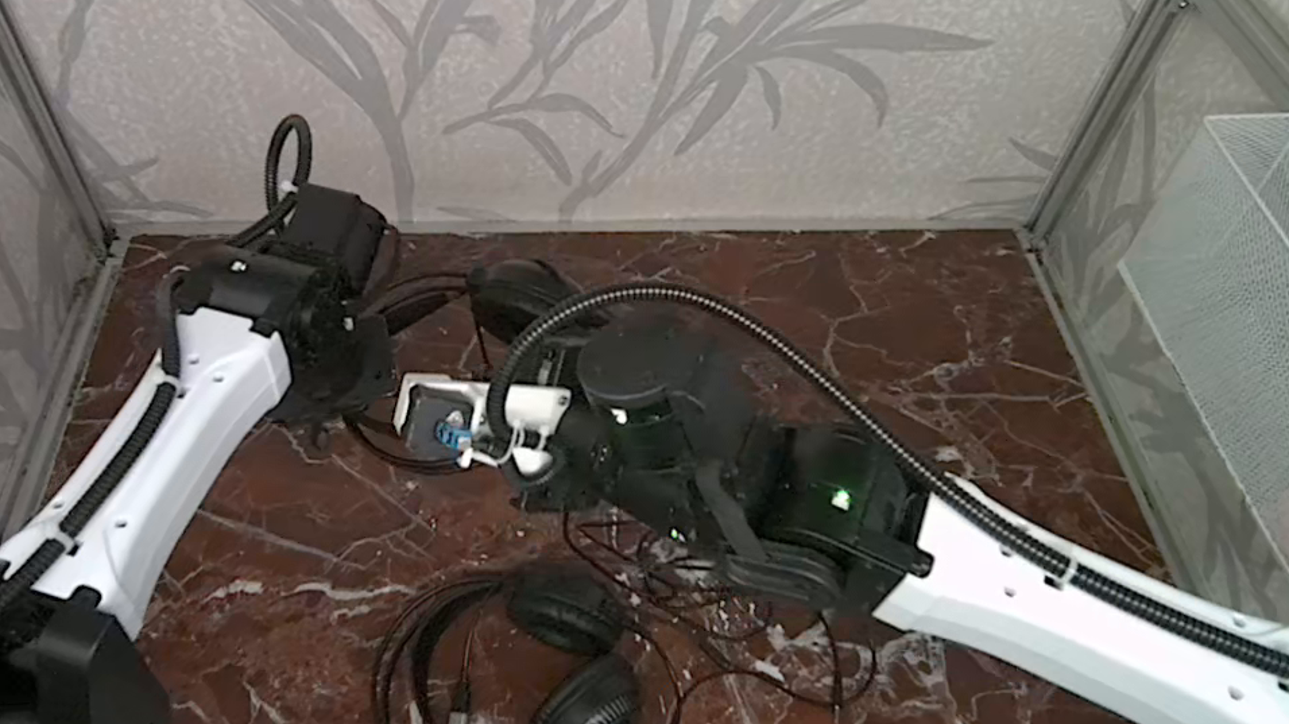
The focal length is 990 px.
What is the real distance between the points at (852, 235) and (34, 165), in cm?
98.0
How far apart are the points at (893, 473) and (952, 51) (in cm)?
79.2
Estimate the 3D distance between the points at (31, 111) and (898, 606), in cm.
102.4
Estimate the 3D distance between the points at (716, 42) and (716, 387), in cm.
74.4
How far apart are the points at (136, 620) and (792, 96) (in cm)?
91.7
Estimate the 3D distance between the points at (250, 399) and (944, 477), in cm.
36.3
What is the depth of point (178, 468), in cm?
50.1
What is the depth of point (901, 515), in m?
0.46
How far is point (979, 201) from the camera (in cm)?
126.2
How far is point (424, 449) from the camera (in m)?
0.51
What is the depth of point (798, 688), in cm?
87.8
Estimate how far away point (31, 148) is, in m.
1.13
